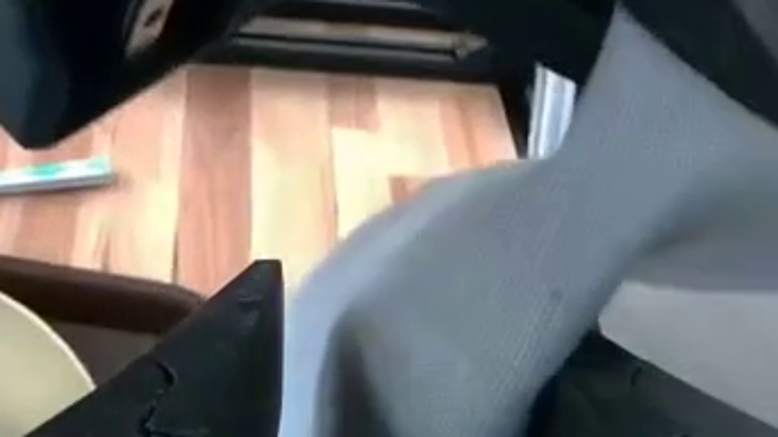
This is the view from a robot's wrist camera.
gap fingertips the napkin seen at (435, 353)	24 mm.
